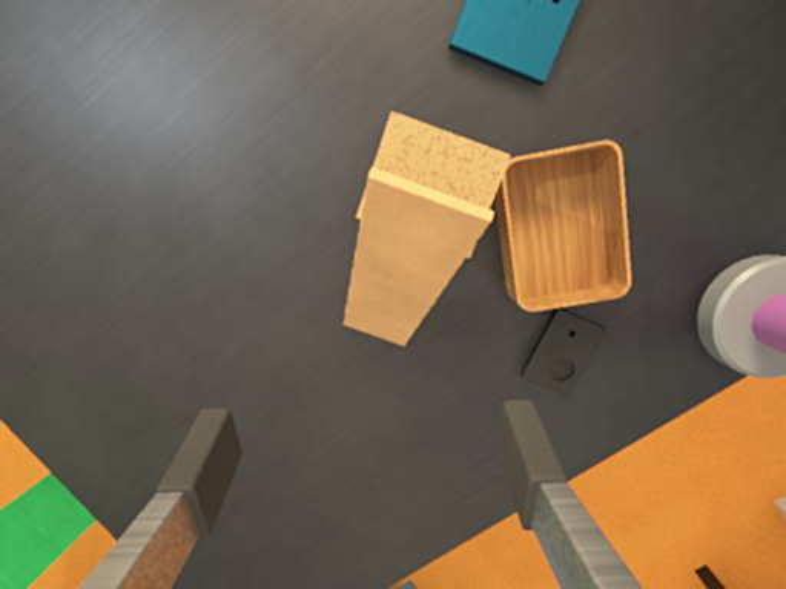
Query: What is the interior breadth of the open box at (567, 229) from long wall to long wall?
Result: Approx. 2.8 inches
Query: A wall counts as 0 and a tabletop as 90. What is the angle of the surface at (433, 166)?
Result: Approx. 90 deg
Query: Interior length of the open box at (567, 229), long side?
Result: Approx. 3.9 inches
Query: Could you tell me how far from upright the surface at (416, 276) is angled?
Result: Approx. 36 deg
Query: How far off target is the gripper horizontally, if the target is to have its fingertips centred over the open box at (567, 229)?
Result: Approx. 5.1 inches
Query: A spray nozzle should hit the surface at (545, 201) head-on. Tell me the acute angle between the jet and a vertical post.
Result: Approx. 0 deg
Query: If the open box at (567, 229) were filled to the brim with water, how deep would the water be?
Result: Approx. 1.2 inches
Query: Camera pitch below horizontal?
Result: Approx. 78 deg
